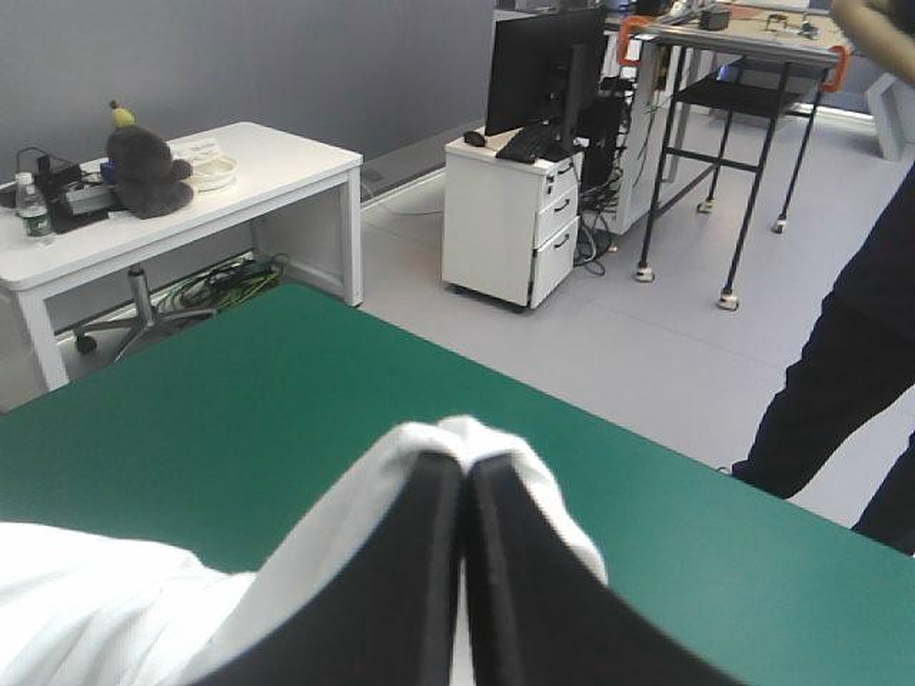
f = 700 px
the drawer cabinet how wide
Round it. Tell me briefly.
For the drawer cabinet, the width is 0.5 m.

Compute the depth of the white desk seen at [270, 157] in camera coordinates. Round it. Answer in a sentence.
Looking through the camera, the white desk is about 2.3 m away.

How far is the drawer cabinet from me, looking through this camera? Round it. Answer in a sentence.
From where the picture was taken, the drawer cabinet is about 2.5 m away.

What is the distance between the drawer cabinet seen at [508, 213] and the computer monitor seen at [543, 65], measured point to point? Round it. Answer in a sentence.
A string stretched from the drawer cabinet to the computer monitor would measure 0.5 m.

